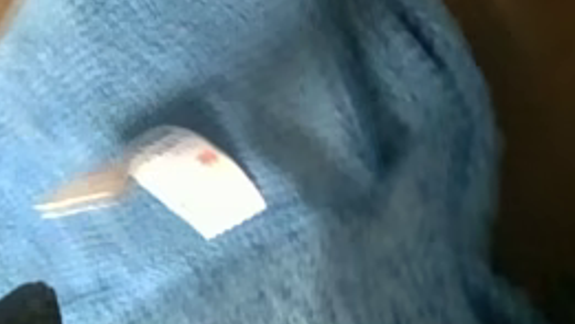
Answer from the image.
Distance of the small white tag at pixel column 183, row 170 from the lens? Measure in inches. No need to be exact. 5 in
